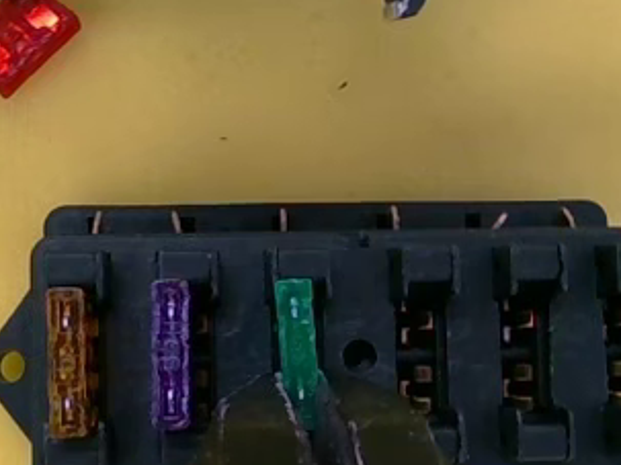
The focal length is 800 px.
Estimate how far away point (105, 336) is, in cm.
11.8
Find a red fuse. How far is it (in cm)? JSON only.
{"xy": [27, 25], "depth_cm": 13.5}
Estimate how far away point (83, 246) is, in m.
0.117
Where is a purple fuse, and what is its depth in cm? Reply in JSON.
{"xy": [173, 377], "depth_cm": 11.3}
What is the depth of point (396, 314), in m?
0.121
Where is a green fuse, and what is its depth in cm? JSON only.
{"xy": [296, 322], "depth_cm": 11.1}
